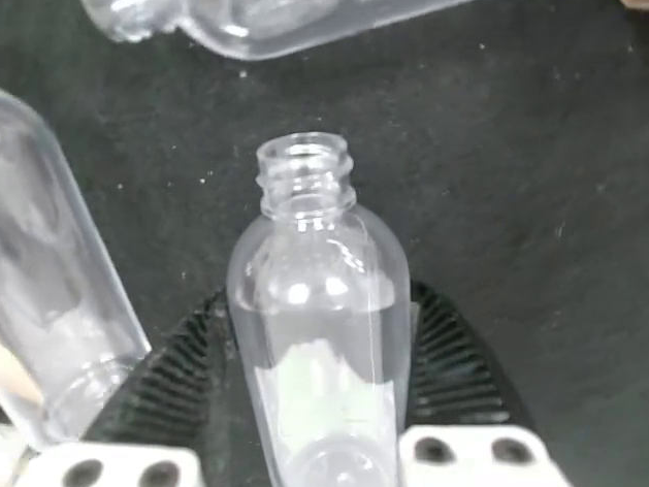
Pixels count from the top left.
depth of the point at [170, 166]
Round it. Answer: 14cm
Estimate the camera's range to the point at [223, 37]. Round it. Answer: 12cm
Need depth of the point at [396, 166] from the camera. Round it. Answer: 14cm
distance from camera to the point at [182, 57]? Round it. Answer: 13cm
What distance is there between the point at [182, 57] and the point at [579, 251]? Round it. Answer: 14cm
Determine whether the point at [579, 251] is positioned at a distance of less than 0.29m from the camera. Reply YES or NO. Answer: YES
